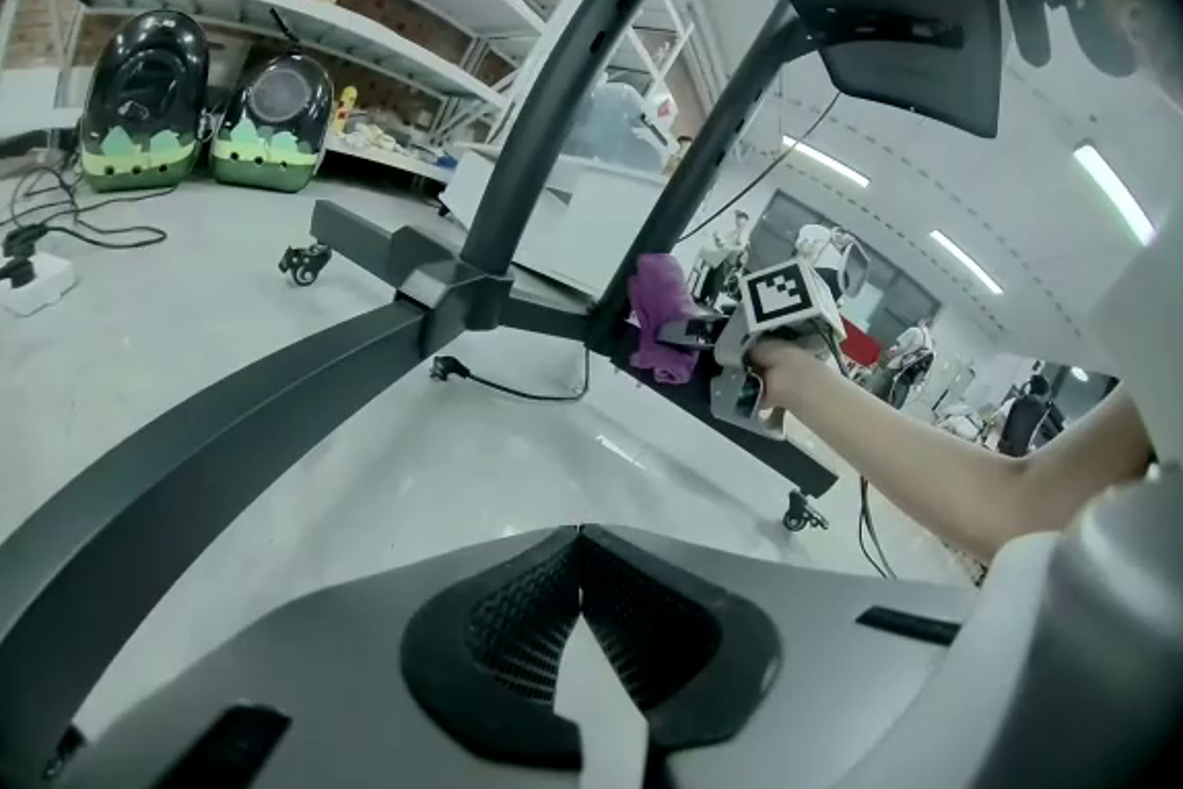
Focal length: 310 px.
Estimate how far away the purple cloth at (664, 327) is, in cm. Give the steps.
Actual span ≈ 15.9 cm
Edges: (664, 254), (664, 382)
Apparent span = 382 - 254 = 128 px
Distance from the camera = focal length * actual span / apparent span = 310 * 15.9 / 128 = 38.5 cm
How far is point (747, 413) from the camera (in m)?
0.263
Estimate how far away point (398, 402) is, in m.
0.286
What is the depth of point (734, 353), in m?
0.264
